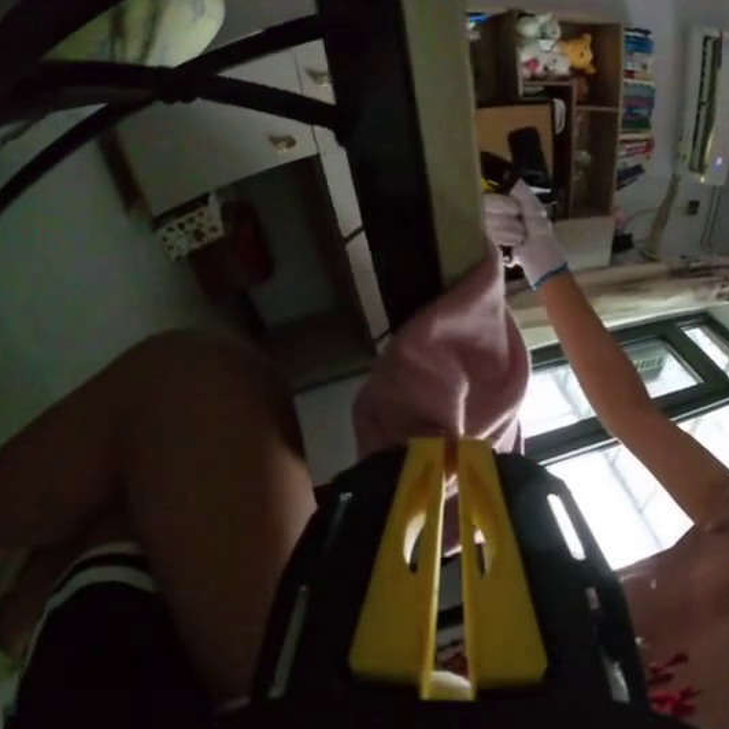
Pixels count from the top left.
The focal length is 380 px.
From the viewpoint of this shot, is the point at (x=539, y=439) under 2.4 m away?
Yep.
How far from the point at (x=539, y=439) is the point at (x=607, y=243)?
0.99 m.
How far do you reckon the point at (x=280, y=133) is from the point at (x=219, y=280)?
0.69 m.
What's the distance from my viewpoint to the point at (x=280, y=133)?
1.00 m.
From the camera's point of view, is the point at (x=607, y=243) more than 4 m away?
Nope.
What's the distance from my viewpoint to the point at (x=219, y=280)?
1.53 m.
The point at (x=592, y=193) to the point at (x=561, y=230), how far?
0.28 m.
